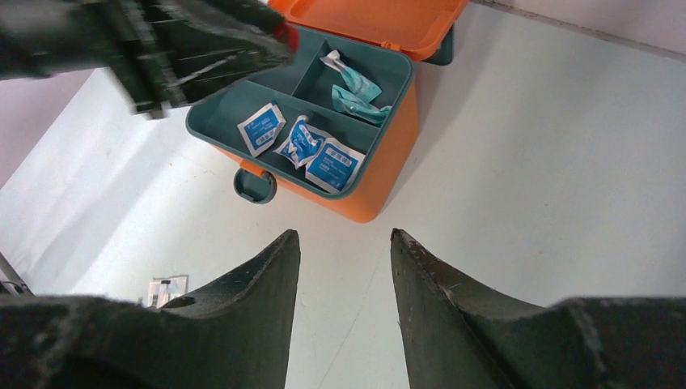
Horizontally, is the lid at (406,26) on the left of the gripper? Format: JSON
Answer: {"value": false}
Would moving the gripper to the right take it away from the medicine kit at (367,36)? Format: JSON
Answer: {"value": false}
